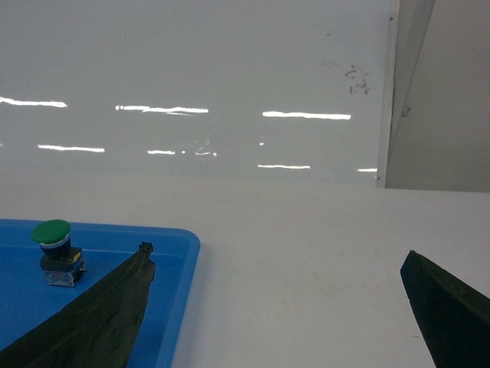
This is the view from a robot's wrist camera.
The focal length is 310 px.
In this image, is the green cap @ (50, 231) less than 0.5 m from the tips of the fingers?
yes
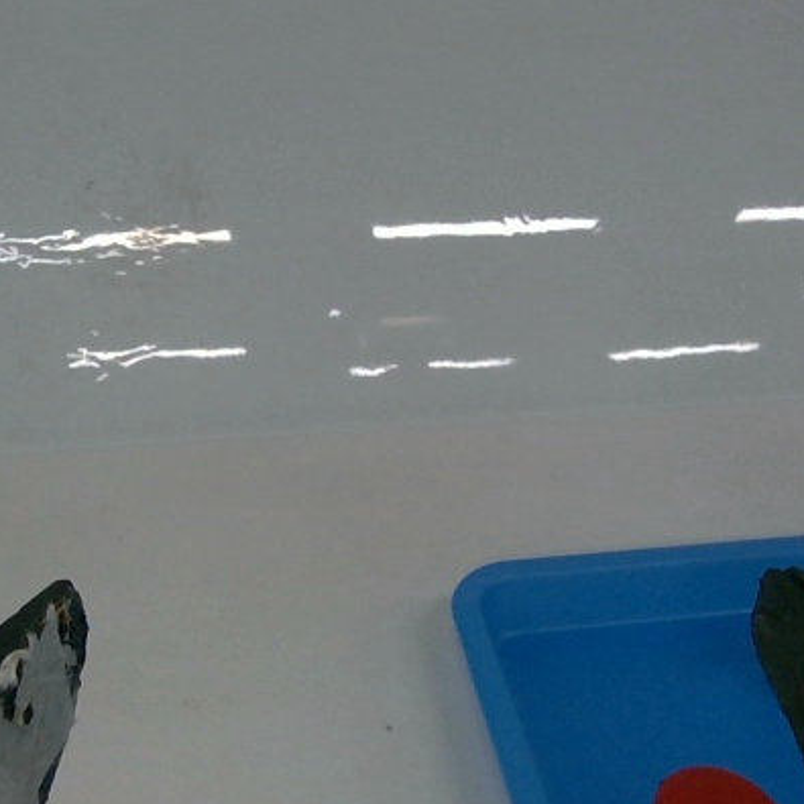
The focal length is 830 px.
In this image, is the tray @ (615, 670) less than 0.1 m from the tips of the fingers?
no
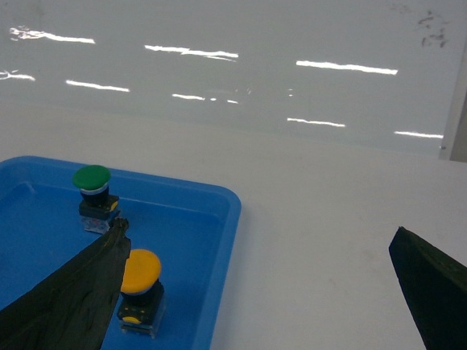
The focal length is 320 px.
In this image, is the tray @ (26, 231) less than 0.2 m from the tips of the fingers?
no
